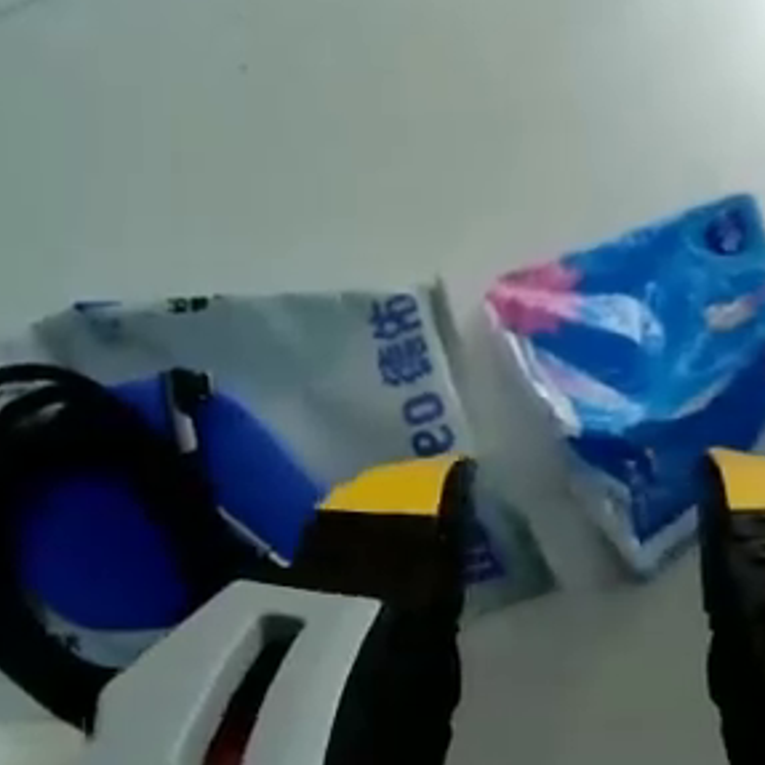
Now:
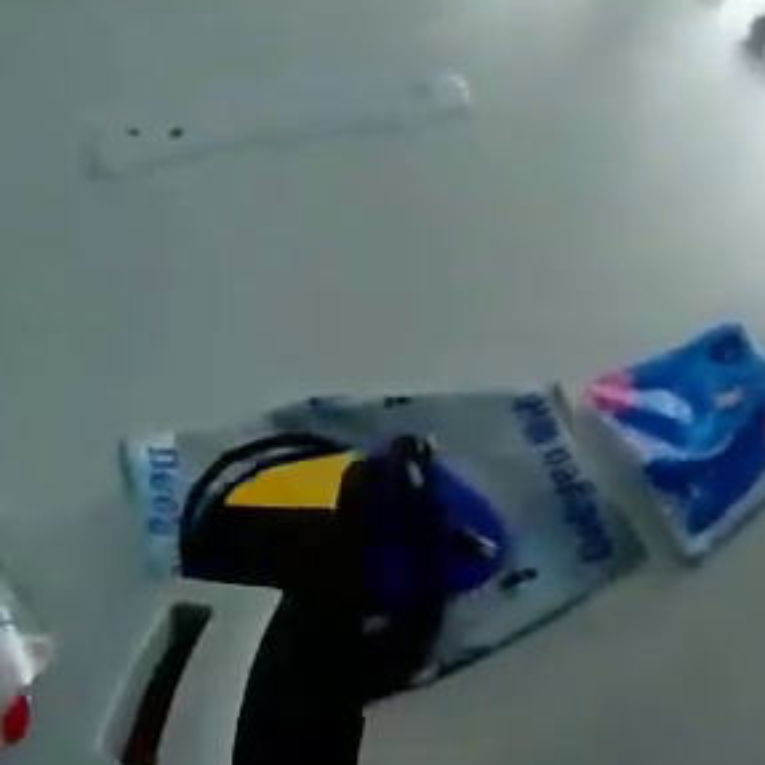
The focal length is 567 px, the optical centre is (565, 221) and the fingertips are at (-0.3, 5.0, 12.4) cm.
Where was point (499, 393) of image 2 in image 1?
[349, 293]
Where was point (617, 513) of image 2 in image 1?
[511, 513]
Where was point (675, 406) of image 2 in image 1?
[639, 321]
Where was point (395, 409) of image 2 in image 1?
[188, 317]
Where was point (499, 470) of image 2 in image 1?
[330, 427]
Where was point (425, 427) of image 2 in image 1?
[219, 353]
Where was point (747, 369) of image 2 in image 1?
[758, 267]
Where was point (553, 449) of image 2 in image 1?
[419, 395]
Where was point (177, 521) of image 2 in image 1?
out of view
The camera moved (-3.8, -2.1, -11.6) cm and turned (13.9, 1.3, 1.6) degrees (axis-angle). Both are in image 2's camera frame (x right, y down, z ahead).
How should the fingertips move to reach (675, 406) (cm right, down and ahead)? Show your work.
Match in image 1: (639, 321)
Lens distortion: too large to triangulate
Estimated depth ≈ 29.9 cm
Right of the camera ≈ 6.1 cm
Down from the camera ≈ 10.3 cm
From the fingertips = (right, down, depth) - fingertips = (6.1, 10.3, 29.9) - (-0.3, 5.0, 12.4) = (6.4, 5.3, 17.5) cm
Is that point where the fingertips would close? no
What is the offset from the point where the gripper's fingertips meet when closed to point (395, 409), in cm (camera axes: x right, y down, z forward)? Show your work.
Match in image 1: (188, 317)
Lens distortion: too large to triangulate
Estimated depth ≈ 24.5 cm
Right of the camera ≈ -7.9 cm
Down from the camera ≈ 8.7 cm
From the fingertips = (right, down, depth) - fingertips = (-7.9, 8.7, 24.5) - (-0.3, 5.0, 12.4) = (-7.6, 3.7, 12.1) cm
Is that point where the fingertips would close? no
